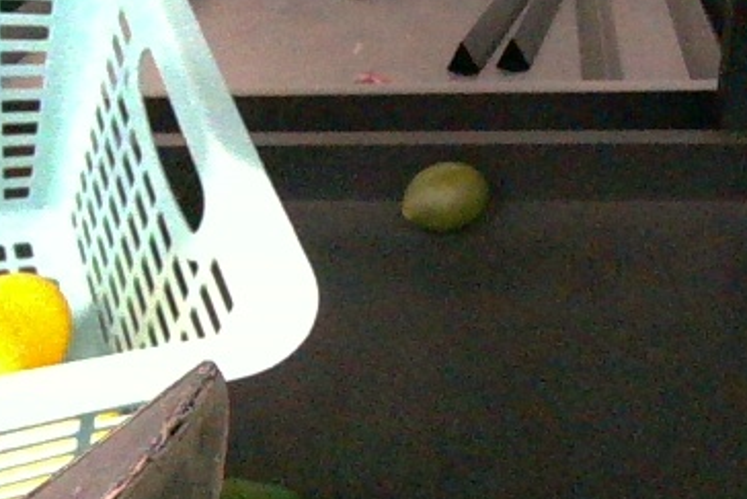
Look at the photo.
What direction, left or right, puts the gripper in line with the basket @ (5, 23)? left
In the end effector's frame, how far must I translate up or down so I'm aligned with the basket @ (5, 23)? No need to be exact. down: 5 cm
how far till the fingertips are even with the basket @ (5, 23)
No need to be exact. ~32 cm
